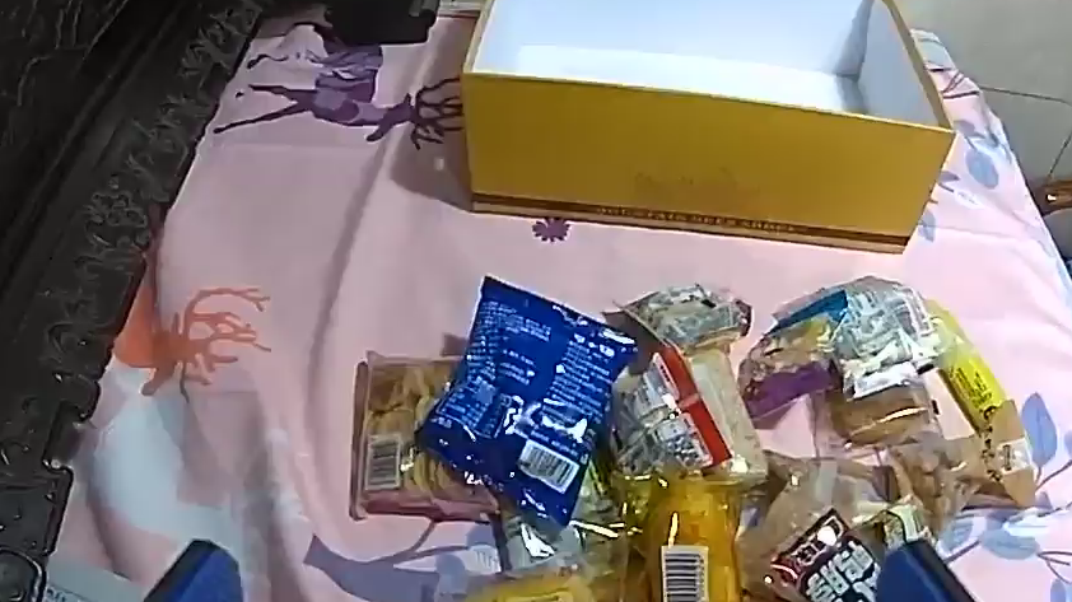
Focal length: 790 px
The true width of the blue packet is 3.3 inches.
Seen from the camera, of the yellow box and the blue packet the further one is the yellow box.
